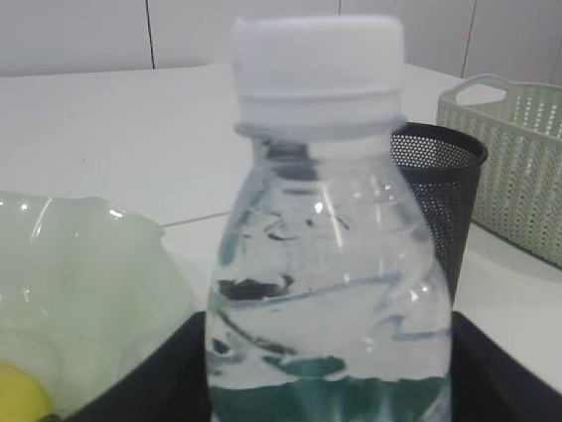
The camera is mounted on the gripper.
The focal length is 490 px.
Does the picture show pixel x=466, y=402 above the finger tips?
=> No
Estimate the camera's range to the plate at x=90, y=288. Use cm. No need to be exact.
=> 27 cm
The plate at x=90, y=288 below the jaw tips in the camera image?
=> No
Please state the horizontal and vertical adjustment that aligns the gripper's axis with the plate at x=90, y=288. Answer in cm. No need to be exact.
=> Left by 13 cm, down by 6 cm
